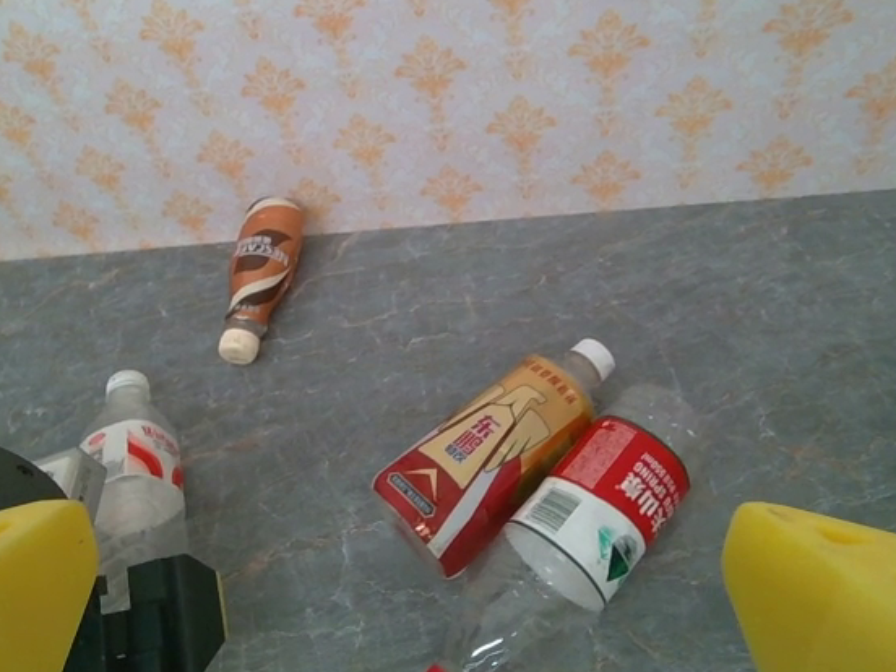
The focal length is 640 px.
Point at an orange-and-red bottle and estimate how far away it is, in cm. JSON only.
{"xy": [491, 453], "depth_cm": 37.4}
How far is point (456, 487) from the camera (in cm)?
36.3
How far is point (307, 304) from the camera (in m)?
0.59
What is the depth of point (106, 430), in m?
0.44
